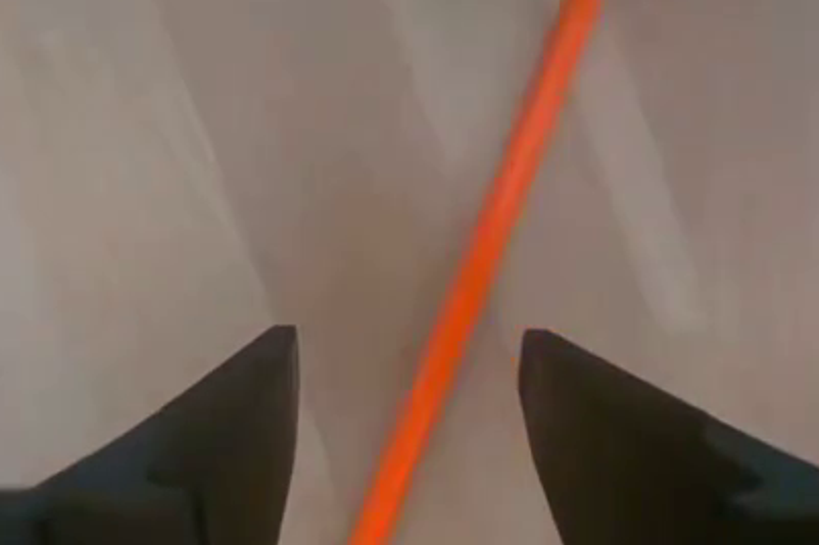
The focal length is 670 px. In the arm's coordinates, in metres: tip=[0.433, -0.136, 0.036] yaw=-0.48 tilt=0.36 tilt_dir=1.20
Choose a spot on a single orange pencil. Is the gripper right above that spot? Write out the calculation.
Single orange pencil: at (466, 299)
Going straight down, the gripper lands at: (402, 349)
Offset right in the image ≈ 0.014 m
Offset up in the image ≈ 0.012 m
Image right, in the arm's axes = (cos(yaw), sin(yaw)) = (cos(-0.48), sin(-0.48)) = (0.887, -0.462)
Image up, in the arm's axes = (-sin(yaw), cos(yaw)) = (0.462, 0.887)
Move = offset right × image right + offset up × image up = 0.014 × (0.887, -0.462) + 0.012 × (0.462, 0.887) = (0.018, 0.004) m
Goal = tip + move = (0.433, -0.136) + (0.018, 0.004) = (0.451, -0.132) m
Length of the move = √(0.018² + 0.004²) = 0.018 m
Lined up (within 0.02 m)? 0.018 < 0.02, so yes
